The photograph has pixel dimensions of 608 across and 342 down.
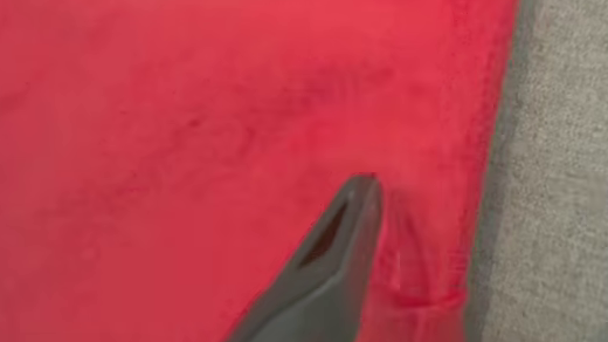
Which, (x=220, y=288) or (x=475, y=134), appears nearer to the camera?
(x=475, y=134)

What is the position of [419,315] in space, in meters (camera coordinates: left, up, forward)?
(-0.022, -0.029, 0.115)

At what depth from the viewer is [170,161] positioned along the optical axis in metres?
0.15

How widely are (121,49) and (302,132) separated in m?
0.05

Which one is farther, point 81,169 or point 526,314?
point 81,169

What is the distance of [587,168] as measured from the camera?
0.389 feet

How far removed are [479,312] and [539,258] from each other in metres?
0.02

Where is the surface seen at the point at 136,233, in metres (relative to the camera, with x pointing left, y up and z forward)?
(0.038, -0.014, 0.154)

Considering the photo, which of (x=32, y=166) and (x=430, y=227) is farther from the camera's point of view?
(x=32, y=166)

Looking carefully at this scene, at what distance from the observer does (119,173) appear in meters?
0.15

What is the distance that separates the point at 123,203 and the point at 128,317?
28 millimetres

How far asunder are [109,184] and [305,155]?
0.170 feet

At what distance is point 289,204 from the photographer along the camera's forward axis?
0.439 feet

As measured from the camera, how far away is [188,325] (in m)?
0.15

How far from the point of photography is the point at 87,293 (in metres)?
0.16

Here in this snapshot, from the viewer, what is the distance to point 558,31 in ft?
0.41

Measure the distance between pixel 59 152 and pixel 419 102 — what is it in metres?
0.09

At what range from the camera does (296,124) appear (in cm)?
13.1

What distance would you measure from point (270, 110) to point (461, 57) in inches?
1.71

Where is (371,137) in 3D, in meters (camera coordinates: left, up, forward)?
(-0.014, 0.007, 0.122)

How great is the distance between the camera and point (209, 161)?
142 mm
